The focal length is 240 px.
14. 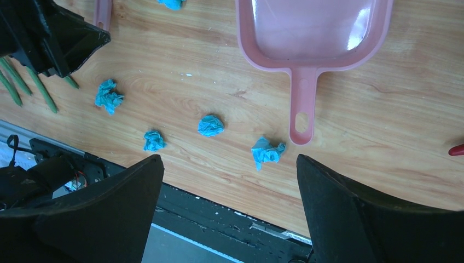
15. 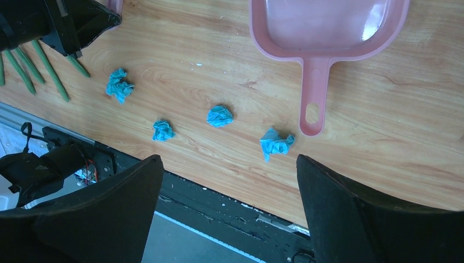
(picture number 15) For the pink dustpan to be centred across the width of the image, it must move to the left.
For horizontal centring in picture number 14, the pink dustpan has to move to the left.
